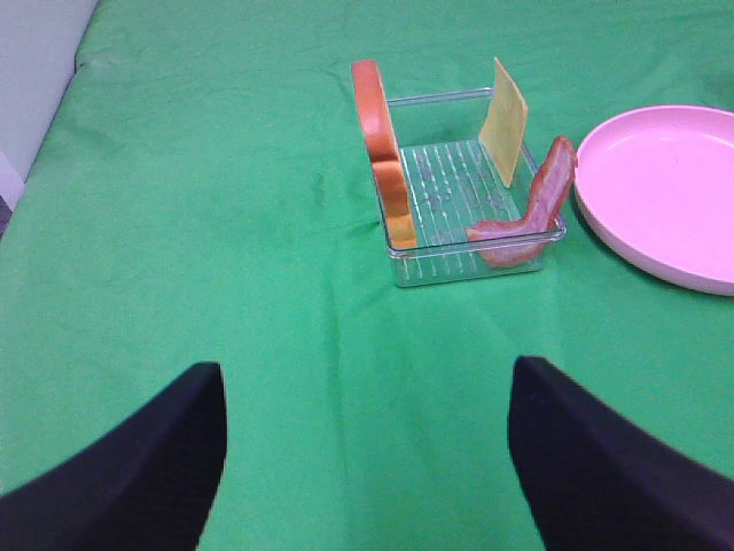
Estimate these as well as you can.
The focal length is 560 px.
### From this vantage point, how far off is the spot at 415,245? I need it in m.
About 0.453 metres.

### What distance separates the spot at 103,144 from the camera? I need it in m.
That's 0.582 metres.

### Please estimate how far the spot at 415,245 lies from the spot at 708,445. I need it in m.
Somewhere around 0.235 metres.

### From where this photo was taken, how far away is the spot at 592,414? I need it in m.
I'd say 0.092 metres.

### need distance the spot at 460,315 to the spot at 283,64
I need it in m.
Looks like 0.396 metres.

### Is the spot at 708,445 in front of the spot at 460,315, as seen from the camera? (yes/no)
Yes.

